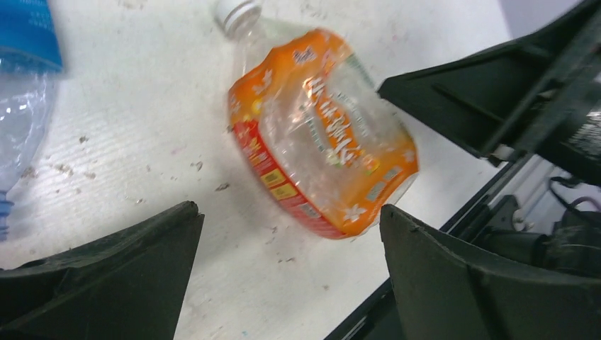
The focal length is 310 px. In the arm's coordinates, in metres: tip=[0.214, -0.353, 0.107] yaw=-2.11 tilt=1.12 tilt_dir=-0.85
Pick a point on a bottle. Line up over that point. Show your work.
Bottle: at (326, 144)
Spot straight below the gripper: (226, 211)
Offset right in the picture ≈ 0.051 m
Offset up in the picture ≈ 0.047 m
Picture right, in the arm's axes = (cos(yaw), sin(yaw)) = (cos(-2.11), sin(-2.11)) = (-0.513, -0.858)
Picture up, in the arm's axes = (-sin(yaw), cos(yaw)) = (0.858, -0.513)
Move = offset right * picture right + offset up * picture up = 0.051 * (-0.513, -0.858) + 0.047 * (0.858, -0.513) = (0.014, -0.068) m
Goal = tip + move = (0.214, -0.353) + (0.014, -0.068) = (0.228, -0.421) m
Distance to move = sqrt(0.014^2 + (-0.068)^2) = 0.069 m
Lined up to begin with (within 0.02 m)? 0.069 >= 0.02, so no
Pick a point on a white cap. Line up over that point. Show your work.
White cap: at (239, 21)
Spot straight below the gripper: (226, 211)
Offset right in the picture ≈ -0.002 m
Offset up in the picture ≈ 0.145 m
Picture right, in the arm's axes = (cos(yaw), sin(yaw)) = (cos(-2.11), sin(-2.11)) = (-0.513, -0.858)
Picture up, in the arm's axes = (-sin(yaw), cos(yaw)) = (0.858, -0.513)
Move = offset right * picture right + offset up * picture up = -0.002 * (-0.513, -0.858) + 0.145 * (0.858, -0.513) = (0.125, -0.073) m
Goal = tip + move = (0.214, -0.353) + (0.125, -0.073) = (0.339, -0.426) m
Distance to move = sqrt(0.125^2 + (-0.073)^2) = 0.145 m
Lined up to begin with (within 0.02 m)? 0.145 >= 0.02, so no
